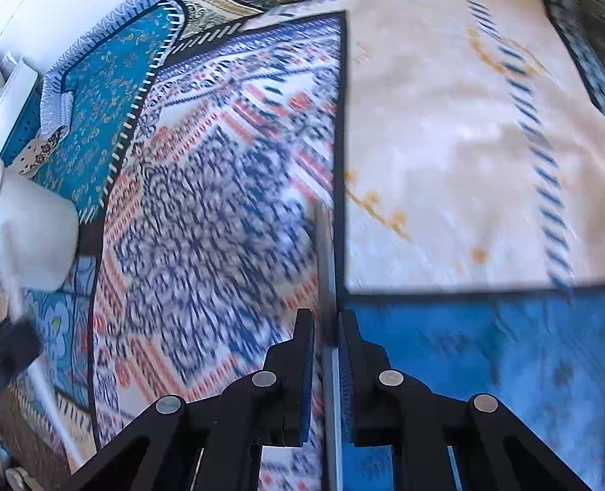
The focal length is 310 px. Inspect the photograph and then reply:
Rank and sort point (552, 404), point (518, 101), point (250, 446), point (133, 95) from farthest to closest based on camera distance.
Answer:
point (133, 95), point (518, 101), point (552, 404), point (250, 446)

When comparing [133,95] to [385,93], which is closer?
[385,93]

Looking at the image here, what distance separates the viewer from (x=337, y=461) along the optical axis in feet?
0.369

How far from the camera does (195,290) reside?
15.5 cm

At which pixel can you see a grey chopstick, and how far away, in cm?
[328,274], 13.5 cm

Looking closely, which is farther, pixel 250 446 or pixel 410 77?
pixel 410 77

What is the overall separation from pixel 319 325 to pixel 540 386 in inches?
4.16

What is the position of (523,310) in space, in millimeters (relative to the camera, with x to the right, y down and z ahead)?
(94, 28, 104)

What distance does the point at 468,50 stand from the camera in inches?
5.41

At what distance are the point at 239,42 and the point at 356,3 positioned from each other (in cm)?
9.3

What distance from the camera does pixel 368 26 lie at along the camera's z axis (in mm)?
163

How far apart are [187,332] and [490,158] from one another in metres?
0.176

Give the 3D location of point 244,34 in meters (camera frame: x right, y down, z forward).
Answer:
(-0.049, -0.166, 0.197)

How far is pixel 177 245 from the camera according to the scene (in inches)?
6.49

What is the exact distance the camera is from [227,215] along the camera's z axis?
15.8 cm

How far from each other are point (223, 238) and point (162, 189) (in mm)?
63

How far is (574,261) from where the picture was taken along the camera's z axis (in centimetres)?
9.9

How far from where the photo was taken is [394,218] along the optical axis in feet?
0.430
